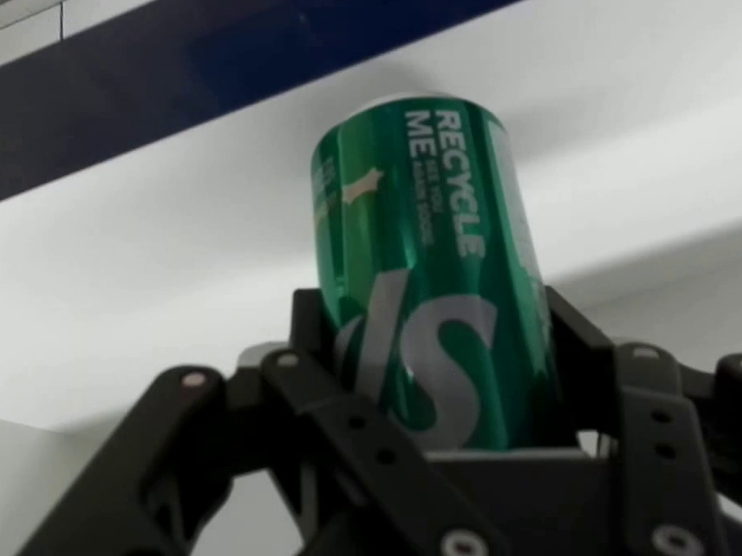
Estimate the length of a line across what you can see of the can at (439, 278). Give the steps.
Real size ~ 5.2 cm
Edge pixels: (325, 305), (535, 257)
Size in pixels = sqrt((535 - 325)**2 + (305 - 257)**2) = 215 px
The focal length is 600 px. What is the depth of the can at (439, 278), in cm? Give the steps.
Distance = focal length * real size / size in pixels = 600 * 5.2 / 215 = 14.5 cm
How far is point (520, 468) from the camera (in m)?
0.09
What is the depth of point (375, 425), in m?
0.09
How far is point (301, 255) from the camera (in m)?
0.29
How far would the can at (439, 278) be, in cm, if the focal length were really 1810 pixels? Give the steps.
Distance = focal length * real size / size in pixels = 1810 * 5.2 / 215 = 43.8 cm
